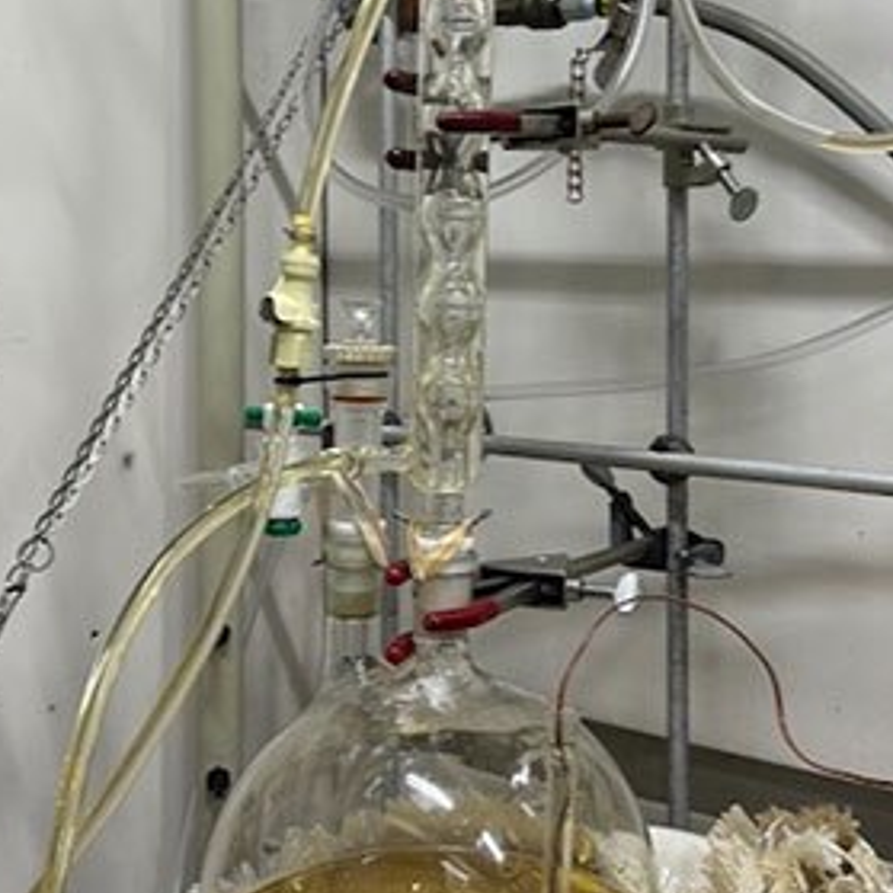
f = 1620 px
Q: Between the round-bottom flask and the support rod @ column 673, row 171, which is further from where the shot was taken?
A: support rod
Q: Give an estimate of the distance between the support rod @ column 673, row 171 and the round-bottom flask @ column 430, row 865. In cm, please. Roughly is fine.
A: 44
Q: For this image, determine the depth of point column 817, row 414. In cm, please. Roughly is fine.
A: 106
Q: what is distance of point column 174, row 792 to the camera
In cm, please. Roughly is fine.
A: 117
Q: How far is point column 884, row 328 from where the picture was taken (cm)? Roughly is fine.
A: 103
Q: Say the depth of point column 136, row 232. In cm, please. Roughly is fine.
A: 113
